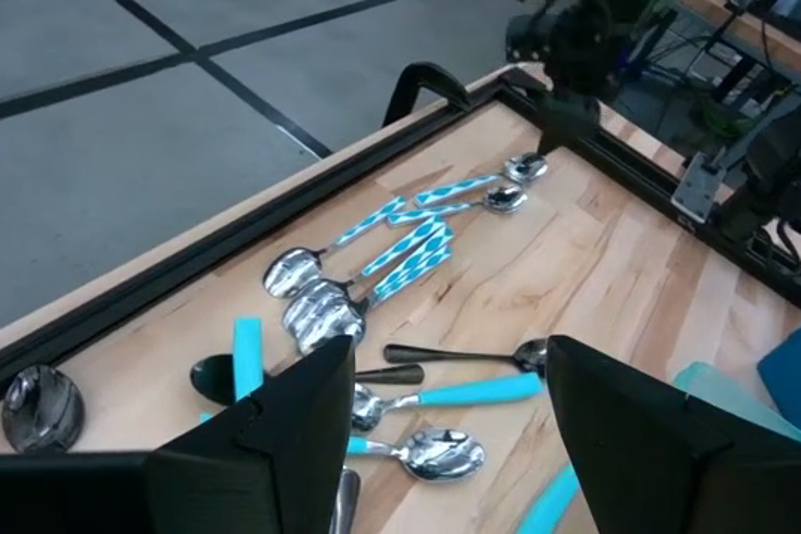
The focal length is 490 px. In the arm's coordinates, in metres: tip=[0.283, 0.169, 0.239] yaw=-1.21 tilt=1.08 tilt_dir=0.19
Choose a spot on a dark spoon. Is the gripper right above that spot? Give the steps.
Dark spoon: pixel (212, 372)
Where the gripper would land: below the image
Offset right in the image ≈ -0.077 m
Offset up in the image ≈ 0.101 m
Image right, in the arm's axes = (cos(yaw), sin(yaw)) = (cos(-1.21), sin(-1.21)) = (0.353, -0.936)
Image up, in the arm's axes = (-sin(yaw), cos(yaw)) = (0.936, 0.353)
Move = offset right × image right + offset up × image up = -0.077 × (0.353, -0.936) + 0.101 × (0.936, 0.353) = (0.067, 0.108) m
Target = tip + move = (0.283, 0.169) + (0.067, 0.108) = (0.350, 0.277) m
Distance to move = √(0.067² + 0.108²) = 0.127 m
Lined up (within 0.02 m)? 0.127 ≥ 0.02, so no
